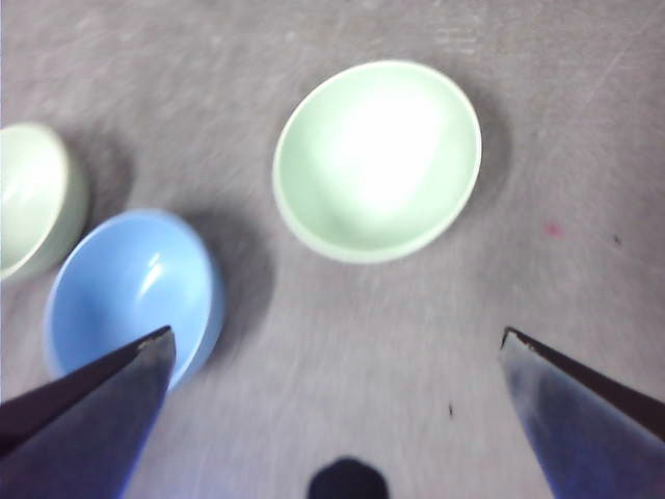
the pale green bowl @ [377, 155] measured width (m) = 0.135
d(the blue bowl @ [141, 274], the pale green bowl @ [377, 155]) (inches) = 8.5
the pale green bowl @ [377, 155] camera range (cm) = 36.0
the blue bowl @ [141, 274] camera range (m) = 0.387
